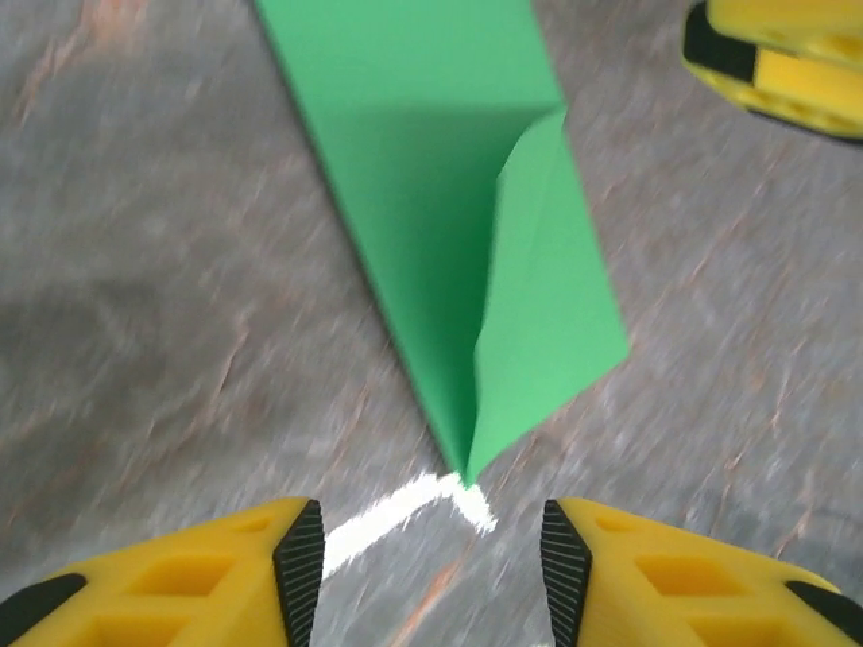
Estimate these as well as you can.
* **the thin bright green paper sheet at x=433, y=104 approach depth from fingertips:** 10.3 cm
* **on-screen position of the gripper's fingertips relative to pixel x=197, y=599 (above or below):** above
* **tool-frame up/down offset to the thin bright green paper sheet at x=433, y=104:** 6.2 cm up
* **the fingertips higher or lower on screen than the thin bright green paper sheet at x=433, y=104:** lower
